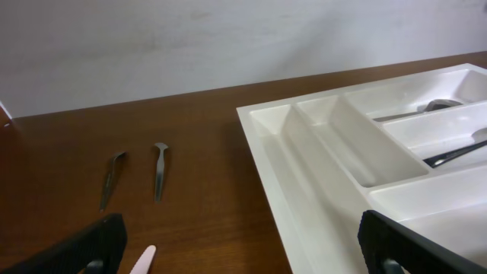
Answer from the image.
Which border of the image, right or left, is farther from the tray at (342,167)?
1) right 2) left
2
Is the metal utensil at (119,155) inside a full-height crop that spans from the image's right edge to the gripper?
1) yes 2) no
2
